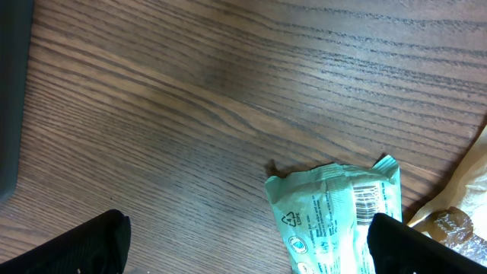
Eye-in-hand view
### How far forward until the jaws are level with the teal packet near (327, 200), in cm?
4.4 cm

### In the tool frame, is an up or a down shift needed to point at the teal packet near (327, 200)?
Down

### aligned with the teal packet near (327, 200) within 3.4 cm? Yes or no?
No

